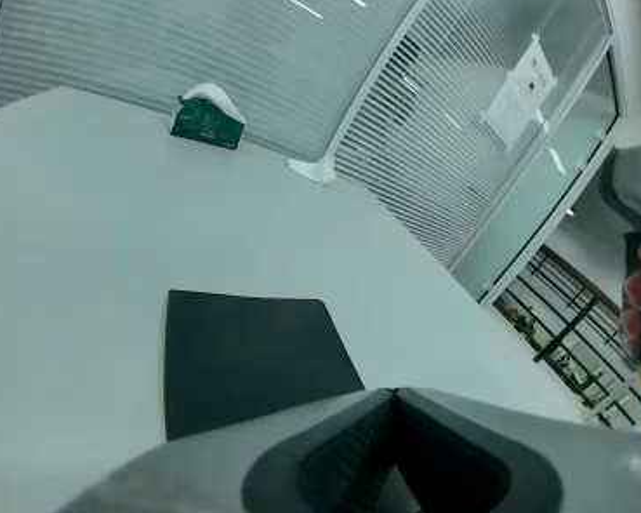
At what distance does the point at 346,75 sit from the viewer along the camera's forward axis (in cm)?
69.9

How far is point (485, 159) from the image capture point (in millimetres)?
1039

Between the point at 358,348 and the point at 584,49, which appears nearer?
the point at 358,348

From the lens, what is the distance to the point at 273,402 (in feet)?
0.578

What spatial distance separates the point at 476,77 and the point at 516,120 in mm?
377

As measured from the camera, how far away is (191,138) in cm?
54.8

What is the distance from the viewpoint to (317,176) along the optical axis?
69.7 centimetres

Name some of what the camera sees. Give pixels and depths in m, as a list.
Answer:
- notebook (249, 357): 0.200 m

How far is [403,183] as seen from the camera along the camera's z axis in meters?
1.010

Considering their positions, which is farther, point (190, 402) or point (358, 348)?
point (358, 348)

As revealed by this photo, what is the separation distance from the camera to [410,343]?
306 millimetres

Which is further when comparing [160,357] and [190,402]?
[160,357]

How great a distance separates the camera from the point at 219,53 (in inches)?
22.96

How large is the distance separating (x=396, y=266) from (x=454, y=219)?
3.172 ft

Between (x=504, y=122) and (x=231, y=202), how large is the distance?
1.220m

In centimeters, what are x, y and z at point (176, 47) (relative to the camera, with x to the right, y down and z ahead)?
(-39.1, -51.3, 54.3)

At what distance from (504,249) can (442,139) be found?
126.9 centimetres

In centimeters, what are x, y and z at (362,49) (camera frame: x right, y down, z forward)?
(9.6, -61.9, 65.5)
